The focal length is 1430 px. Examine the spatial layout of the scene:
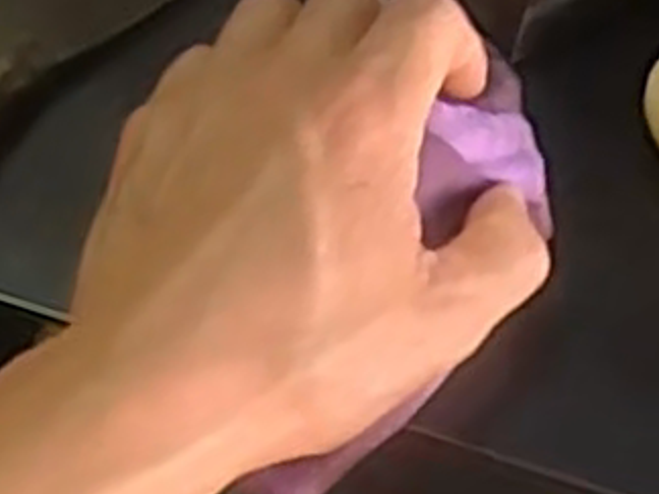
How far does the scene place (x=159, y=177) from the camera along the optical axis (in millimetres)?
360

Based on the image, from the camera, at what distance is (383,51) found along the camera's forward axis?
357mm

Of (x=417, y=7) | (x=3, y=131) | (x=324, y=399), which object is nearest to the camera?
(x=324, y=399)

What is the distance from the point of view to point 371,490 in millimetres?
962

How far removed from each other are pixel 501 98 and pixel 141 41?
118mm

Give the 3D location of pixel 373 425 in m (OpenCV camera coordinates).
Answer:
(0.011, 0.044, 0.356)

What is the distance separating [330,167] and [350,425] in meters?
0.062

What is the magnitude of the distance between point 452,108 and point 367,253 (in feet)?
0.209

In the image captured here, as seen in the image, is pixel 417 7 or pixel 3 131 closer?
pixel 417 7

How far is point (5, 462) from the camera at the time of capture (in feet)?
1.025

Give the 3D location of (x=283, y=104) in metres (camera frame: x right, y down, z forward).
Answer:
(-0.011, -0.035, 0.350)

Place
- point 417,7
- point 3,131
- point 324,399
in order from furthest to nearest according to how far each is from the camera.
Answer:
point 3,131
point 417,7
point 324,399

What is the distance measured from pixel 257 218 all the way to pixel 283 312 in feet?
0.079

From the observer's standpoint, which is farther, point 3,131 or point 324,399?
point 3,131

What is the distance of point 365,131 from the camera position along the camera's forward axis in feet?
1.127

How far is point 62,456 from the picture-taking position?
0.311 metres

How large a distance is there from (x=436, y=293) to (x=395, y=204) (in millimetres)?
24

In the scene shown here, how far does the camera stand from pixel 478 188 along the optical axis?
38.7 cm

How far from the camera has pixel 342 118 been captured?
34.3 cm

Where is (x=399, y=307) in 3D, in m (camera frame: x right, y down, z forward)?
(0.017, 0.015, 0.346)

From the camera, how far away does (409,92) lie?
35.3 cm
